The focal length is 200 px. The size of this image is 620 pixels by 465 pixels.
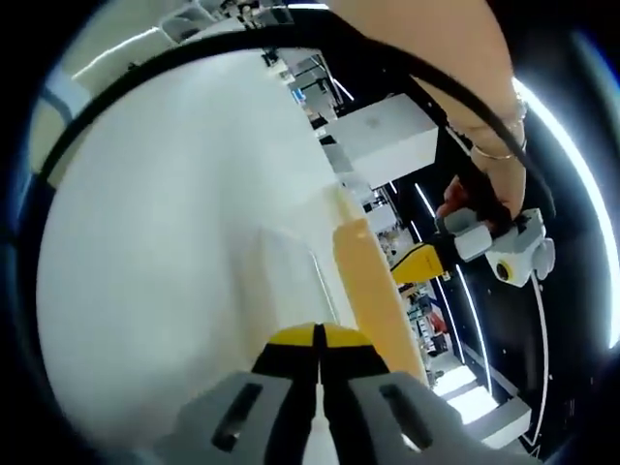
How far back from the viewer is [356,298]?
0.422 ft

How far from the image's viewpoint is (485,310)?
3.155 meters

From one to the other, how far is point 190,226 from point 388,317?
0.129 meters

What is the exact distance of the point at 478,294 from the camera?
11.137 feet

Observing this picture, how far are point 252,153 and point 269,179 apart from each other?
36 millimetres

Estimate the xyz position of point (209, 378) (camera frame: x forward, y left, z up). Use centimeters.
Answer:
(5.8, 4.5, -5.8)

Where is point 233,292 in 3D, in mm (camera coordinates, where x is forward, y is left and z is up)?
(99, 47, -30)

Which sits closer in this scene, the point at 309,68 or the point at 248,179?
the point at 248,179

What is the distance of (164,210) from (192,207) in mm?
20

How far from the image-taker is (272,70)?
770 millimetres

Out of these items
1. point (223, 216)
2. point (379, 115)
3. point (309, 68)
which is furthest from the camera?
point (309, 68)

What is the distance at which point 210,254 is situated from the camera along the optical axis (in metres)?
0.094

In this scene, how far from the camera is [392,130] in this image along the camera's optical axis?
9.398ft

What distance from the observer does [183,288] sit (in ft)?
0.229

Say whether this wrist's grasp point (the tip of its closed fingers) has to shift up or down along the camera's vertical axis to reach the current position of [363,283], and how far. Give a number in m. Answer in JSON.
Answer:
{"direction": "up", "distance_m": 0.024}

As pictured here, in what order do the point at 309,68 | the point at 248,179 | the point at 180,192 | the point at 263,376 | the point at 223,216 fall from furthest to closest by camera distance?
the point at 309,68, the point at 248,179, the point at 223,216, the point at 180,192, the point at 263,376

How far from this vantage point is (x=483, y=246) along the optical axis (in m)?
0.136

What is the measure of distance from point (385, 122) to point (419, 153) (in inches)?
33.49

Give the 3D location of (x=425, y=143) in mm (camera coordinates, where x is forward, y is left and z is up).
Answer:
(2952, -1799, 1590)

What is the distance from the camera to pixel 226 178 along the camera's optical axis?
13.4cm

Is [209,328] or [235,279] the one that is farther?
[235,279]

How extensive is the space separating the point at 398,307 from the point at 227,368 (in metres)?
0.107

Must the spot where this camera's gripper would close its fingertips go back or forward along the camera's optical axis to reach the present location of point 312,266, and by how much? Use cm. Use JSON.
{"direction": "forward", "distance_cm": 10.1}

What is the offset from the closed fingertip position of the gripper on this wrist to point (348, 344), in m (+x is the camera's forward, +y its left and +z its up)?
(-0.045, -0.001, 0.006)

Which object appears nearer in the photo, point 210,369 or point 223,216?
point 210,369

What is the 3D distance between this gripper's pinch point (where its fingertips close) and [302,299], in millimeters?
54

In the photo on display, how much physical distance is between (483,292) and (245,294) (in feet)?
15.499
